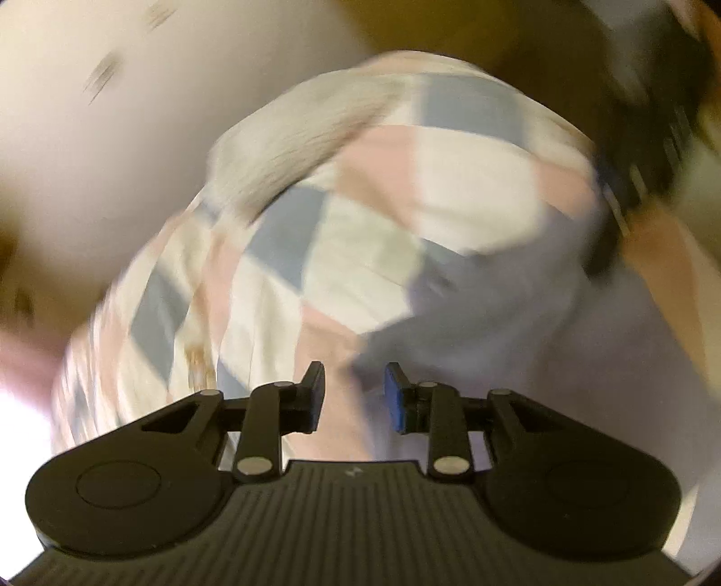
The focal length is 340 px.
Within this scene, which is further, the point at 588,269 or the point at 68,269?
the point at 68,269

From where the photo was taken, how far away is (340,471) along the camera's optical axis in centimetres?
6.0

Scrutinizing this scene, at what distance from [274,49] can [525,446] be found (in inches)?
59.45

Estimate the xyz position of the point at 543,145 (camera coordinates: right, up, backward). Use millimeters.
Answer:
(169, 129, -248)

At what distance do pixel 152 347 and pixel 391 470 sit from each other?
0.51 metres

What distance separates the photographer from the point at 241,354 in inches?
14.66

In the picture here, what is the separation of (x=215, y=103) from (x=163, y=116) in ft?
0.78

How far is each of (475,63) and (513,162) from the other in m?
1.31

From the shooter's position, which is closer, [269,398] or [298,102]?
[269,398]

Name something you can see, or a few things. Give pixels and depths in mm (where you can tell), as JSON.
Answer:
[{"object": "garment", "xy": [473, 316]}, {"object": "quilt", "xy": [361, 189], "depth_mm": 390}]

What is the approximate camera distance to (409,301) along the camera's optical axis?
289mm

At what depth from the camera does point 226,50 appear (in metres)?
1.04

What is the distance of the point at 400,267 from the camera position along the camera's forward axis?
31.3 centimetres

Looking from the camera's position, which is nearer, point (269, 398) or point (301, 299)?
point (269, 398)

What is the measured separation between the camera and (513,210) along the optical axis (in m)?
0.26

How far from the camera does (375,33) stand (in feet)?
3.11

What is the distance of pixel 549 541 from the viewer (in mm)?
35

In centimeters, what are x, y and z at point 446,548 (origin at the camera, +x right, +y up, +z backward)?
(1.4, -3.9, -3.8)
